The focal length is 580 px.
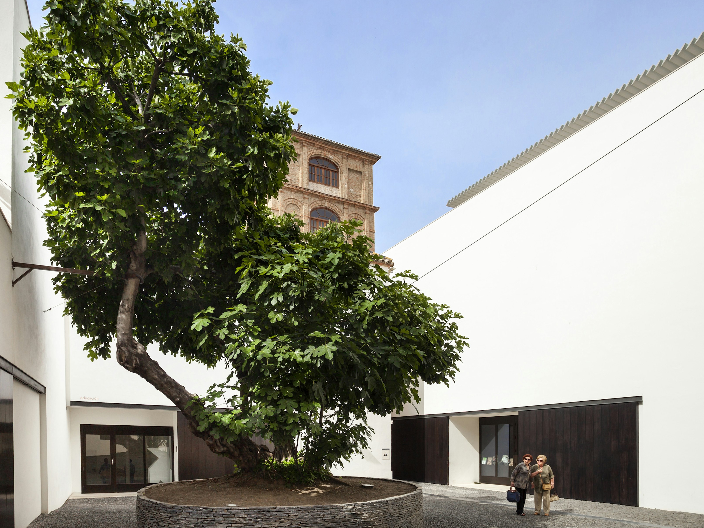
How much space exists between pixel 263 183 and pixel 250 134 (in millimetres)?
786

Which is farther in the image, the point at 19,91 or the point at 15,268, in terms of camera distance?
the point at 15,268

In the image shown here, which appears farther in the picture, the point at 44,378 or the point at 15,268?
the point at 44,378

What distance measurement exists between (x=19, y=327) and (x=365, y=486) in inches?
246

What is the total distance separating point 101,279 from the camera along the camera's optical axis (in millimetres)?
10004

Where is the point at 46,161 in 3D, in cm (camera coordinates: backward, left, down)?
(-813, 420, -141)

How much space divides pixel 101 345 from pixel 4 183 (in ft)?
24.4

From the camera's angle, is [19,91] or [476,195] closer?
[19,91]

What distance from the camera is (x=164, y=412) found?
1996cm

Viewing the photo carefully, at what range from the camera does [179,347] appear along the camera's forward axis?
437 inches

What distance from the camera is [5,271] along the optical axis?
8.45 meters

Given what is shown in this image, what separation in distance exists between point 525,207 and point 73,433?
15.5 m

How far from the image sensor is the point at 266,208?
10.4 meters

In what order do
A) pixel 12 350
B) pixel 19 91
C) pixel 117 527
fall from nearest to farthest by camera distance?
pixel 19 91 → pixel 12 350 → pixel 117 527

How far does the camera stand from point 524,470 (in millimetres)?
11783

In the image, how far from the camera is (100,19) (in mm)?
7706

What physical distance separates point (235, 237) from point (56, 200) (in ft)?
8.49

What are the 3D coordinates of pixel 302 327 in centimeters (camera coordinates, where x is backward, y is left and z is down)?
(-871, 74, 96)

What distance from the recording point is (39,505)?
1172 cm

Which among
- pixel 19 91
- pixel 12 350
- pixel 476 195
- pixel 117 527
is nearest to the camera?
pixel 19 91

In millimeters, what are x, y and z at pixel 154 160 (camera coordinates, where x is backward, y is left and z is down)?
(-8252, 2769, -1450)

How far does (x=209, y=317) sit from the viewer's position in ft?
30.8

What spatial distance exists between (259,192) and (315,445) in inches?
169
